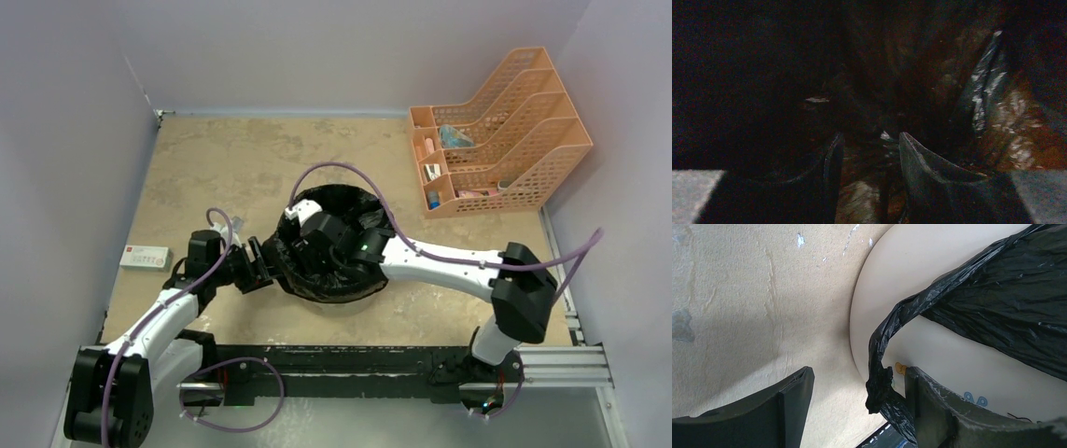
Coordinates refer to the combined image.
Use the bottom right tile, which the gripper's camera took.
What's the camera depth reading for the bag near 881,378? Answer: Somewhere near 14.2 cm.
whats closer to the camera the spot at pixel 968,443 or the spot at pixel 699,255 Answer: The spot at pixel 968,443 is closer to the camera.
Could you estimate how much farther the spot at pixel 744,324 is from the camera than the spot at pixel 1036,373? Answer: Roughly 3.3 cm.
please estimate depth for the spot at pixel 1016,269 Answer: It's roughly 11.7 cm from the lens.
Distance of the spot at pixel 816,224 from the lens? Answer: The depth is 15.4 cm.
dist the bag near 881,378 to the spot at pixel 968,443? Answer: Looks like 8.8 cm.
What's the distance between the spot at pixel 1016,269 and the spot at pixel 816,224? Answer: Around 12.7 cm, point to point.
